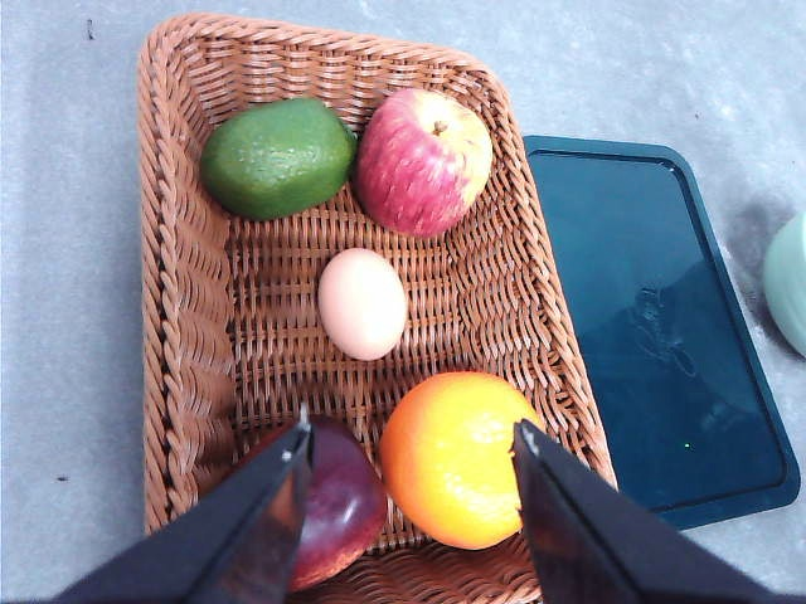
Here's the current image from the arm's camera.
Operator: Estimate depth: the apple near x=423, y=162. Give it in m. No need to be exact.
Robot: Depth: 0.28 metres.
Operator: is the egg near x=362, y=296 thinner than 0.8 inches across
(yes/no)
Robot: No.
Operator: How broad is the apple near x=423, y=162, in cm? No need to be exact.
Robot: Just about 7 centimetres.
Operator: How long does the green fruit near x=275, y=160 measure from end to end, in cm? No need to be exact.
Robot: I make the green fruit near x=275, y=160 about 8 centimetres.
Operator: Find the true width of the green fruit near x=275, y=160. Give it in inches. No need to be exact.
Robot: The green fruit near x=275, y=160: about 2 inches.
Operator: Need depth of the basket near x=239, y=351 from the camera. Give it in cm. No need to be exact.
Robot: It's 28 centimetres away.
